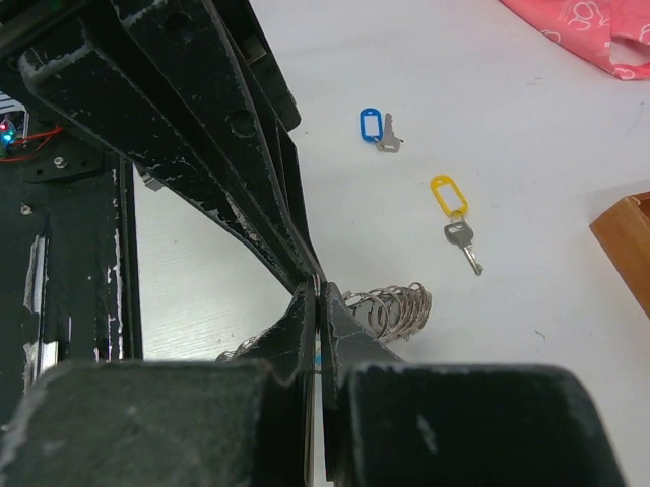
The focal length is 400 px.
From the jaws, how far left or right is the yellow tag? 12.1 centimeters to the right
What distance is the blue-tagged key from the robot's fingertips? 31.2 centimeters
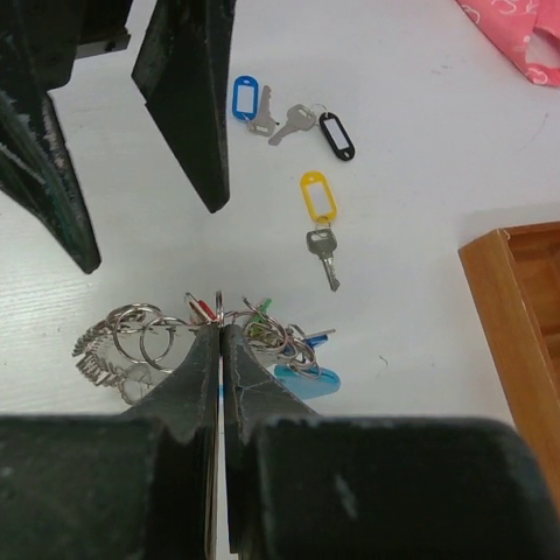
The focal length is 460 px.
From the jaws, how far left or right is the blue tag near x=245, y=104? 1.8 centimeters to the right
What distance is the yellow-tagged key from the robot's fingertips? 26.3 centimeters
